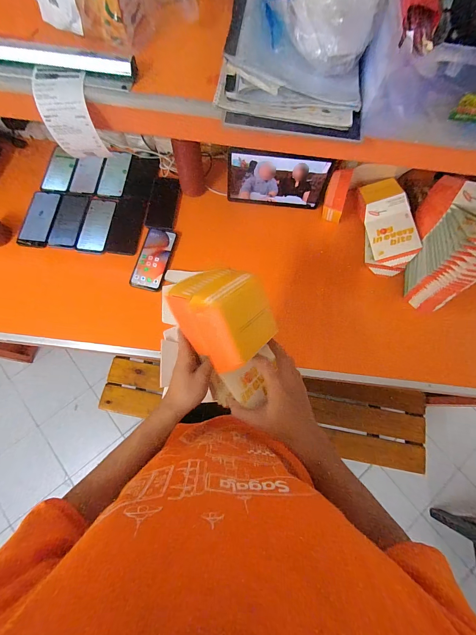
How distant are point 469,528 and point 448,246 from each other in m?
1.196

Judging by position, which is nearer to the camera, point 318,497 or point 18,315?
point 318,497

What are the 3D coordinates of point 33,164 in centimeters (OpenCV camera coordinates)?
(-58.4, -43.7, 80.4)

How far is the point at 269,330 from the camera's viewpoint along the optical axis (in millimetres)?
402

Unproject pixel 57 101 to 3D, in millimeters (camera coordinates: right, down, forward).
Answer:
(-276, -331, 430)

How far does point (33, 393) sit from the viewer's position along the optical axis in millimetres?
1346

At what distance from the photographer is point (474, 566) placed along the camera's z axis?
108.5 cm

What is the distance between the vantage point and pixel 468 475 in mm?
1261

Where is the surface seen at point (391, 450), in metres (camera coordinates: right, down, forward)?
(0.524, 0.454, 0.960)

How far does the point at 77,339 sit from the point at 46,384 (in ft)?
0.990

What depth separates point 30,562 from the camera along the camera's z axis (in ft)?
0.847

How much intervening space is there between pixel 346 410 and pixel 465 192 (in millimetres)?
811

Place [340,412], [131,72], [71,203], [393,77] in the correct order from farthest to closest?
[340,412], [71,203], [131,72], [393,77]

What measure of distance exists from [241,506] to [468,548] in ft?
4.655

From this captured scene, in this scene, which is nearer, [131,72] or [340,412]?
[131,72]

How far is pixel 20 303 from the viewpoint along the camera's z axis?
1.114 metres

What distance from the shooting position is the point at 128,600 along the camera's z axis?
186 mm

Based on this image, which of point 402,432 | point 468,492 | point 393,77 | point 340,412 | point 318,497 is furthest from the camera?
point 468,492

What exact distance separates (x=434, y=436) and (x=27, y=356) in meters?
1.903

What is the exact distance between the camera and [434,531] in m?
1.174

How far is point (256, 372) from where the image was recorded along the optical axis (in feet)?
1.405

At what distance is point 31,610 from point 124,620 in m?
0.062

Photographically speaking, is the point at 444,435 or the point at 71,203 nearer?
the point at 71,203
